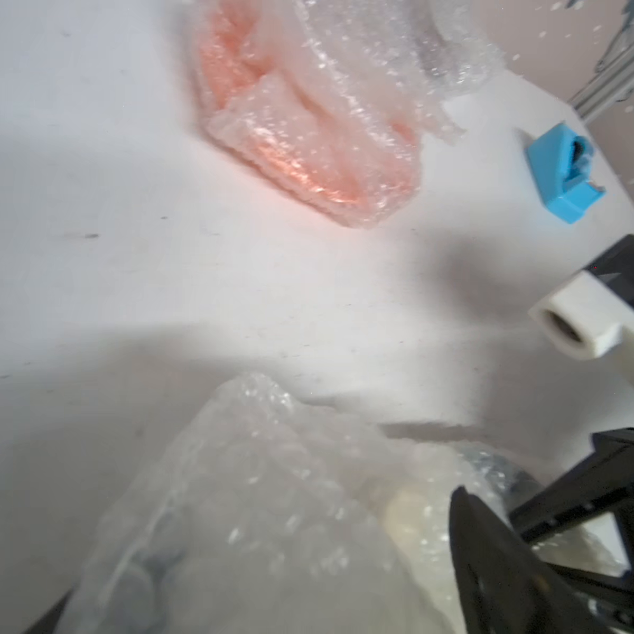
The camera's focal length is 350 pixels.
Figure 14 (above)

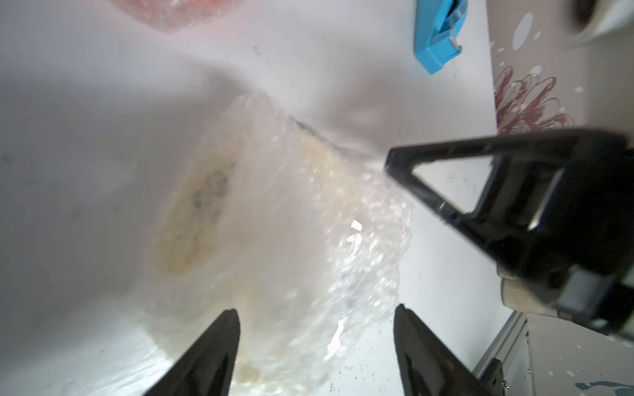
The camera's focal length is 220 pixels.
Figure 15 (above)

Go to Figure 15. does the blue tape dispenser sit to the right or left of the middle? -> Right.
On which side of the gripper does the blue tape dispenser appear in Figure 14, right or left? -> Right.
